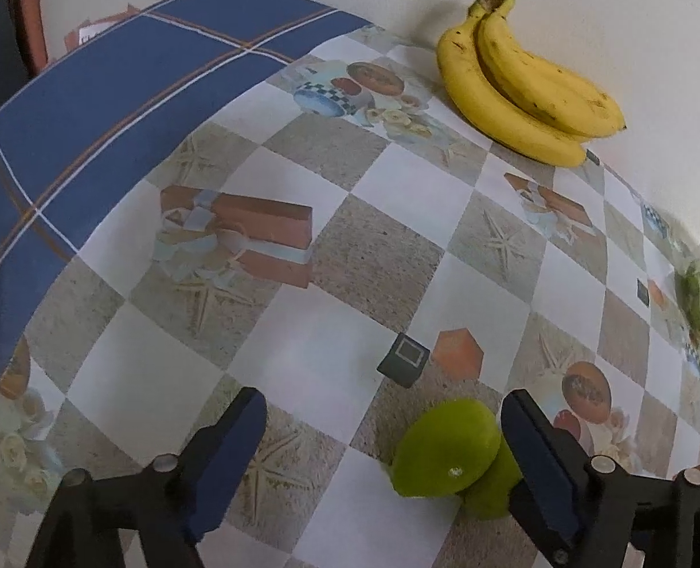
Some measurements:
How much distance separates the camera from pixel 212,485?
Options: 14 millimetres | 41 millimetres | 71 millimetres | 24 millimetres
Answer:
71 millimetres
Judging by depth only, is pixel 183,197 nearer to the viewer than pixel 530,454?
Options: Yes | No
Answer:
No
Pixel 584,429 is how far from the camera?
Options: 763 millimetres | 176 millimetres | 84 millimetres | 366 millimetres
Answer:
176 millimetres
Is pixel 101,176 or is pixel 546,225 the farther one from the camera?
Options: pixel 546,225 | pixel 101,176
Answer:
pixel 546,225
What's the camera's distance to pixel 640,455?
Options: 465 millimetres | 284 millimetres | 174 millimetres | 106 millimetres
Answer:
174 millimetres
